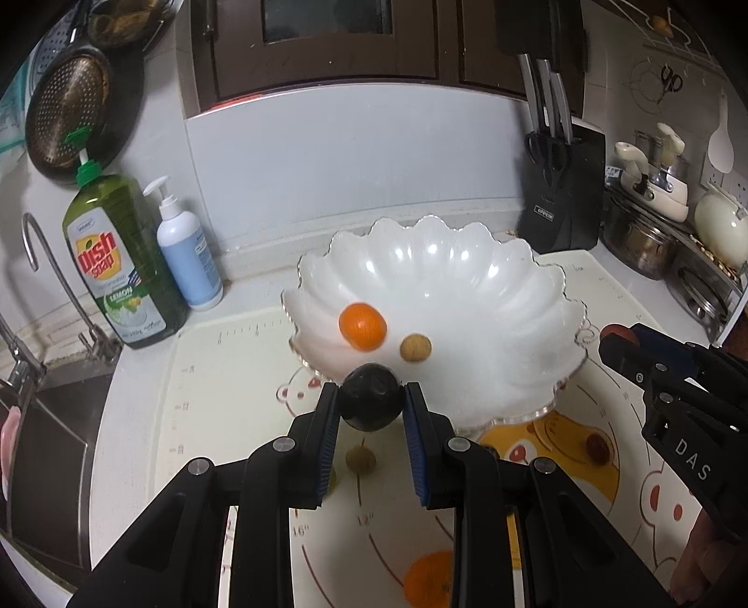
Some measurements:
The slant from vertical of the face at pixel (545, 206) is 12°.
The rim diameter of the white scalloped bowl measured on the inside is 10.5 inches.
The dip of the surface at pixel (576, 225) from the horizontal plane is 89°.
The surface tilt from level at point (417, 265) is 46°.
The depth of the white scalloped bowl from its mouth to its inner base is 2.4 inches.
